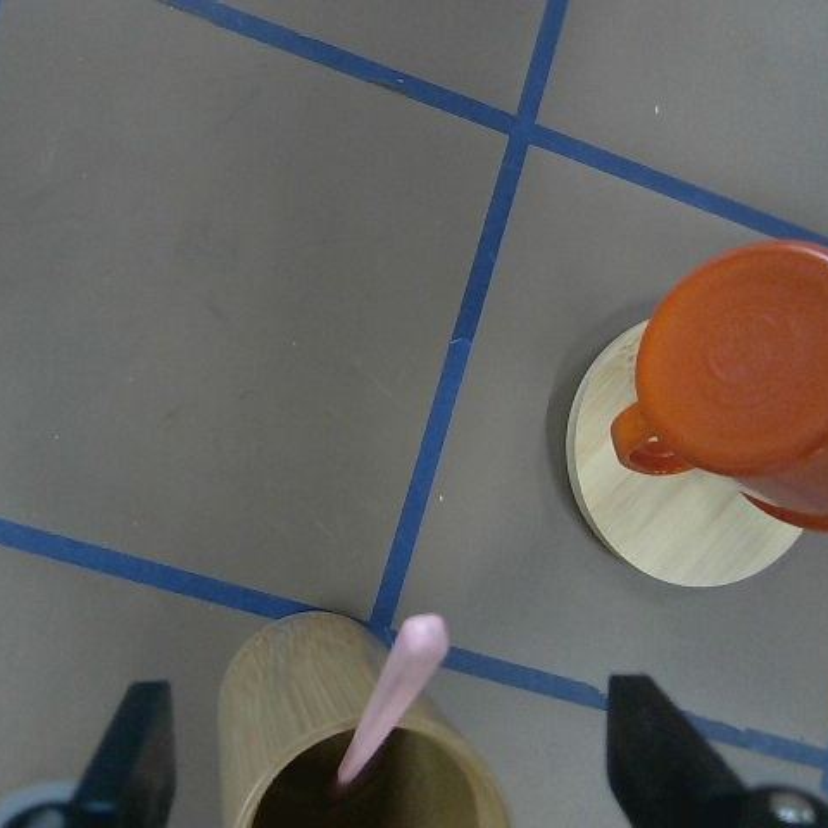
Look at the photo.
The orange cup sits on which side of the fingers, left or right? Right
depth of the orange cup Approx. 8.4 inches
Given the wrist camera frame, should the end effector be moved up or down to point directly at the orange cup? Up
